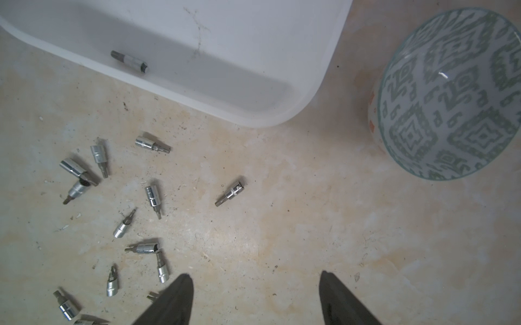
Please estimate the fingertips' distance from the grey-green patterned bowl at pixel (445, 105). Answer in m. Around 0.23 meters, I'd say.
